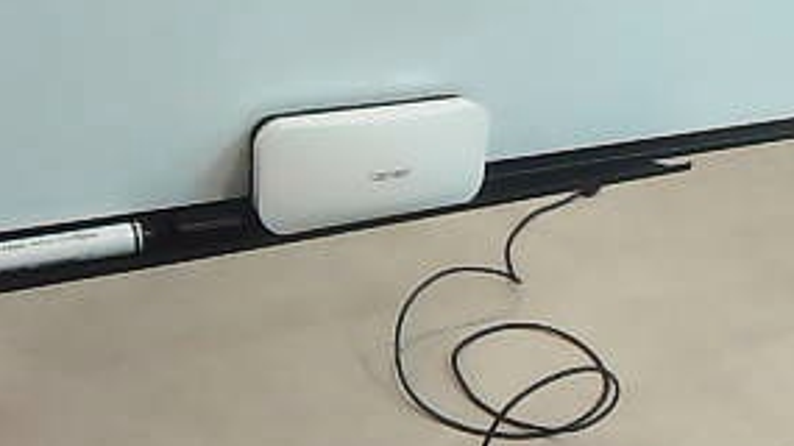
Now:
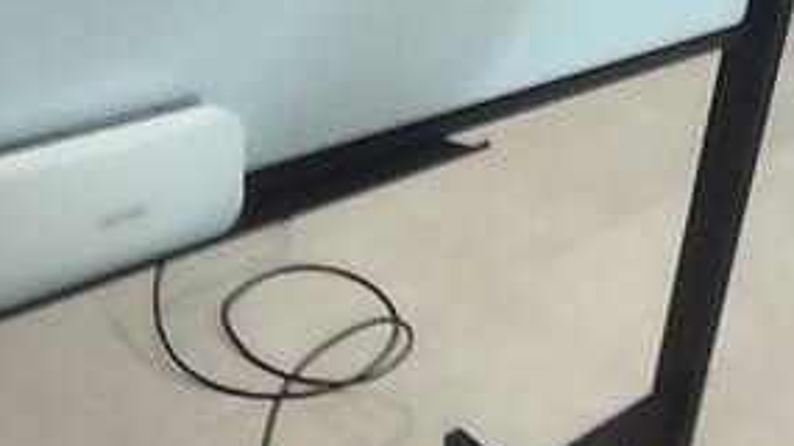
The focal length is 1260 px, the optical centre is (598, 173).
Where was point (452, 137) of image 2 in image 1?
[660, 160]
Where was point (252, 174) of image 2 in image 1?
[491, 163]
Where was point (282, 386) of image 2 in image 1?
[497, 425]
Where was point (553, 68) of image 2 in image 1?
[754, 113]
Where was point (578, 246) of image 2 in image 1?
[786, 337]
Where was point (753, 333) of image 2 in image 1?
out of view
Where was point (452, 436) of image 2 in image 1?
out of view
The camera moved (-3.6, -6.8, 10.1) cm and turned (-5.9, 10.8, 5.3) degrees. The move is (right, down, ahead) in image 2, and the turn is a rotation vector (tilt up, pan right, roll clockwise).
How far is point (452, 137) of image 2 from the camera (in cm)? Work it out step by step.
Match in image 1: (660, 160)
Lens distortion: small
With the camera's turn undone = (660, 160) rotated by (5.9, -10.8, -5.3) degrees = (413, 34)
Parallax in y = 34 - 137 = -103 px
Pixels from centre = 34 - 173 = -139 px
Depth = (focal length * move down - pixels from centre * move ahead) / parallax = (1260 * (-6.8) - (-139) * 10.1) / (-103) = (-8568 - (-1403.9)) / (-103) = -7164.1 / (-103) = 69.6 cm
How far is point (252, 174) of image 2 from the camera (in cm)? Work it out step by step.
Match in image 1: (491, 163)
Lens distortion: small
With the camera's turn undone = (491, 163) rotated by (5.9, -10.8, -5.3) degrees = (237, 52)
Parallax in y = 52 - 174 = -122 px
Pixels from centre = 52 - 173 = -121 px
Depth = (focal length * move down - pixels from centre * move ahead) / parallax = (1260 * (-6.8) - (-121) * 10.1) / (-122) = (-8568 - (-1222.1)) / (-122) = -7345.9 / (-122) = 60.2 cm
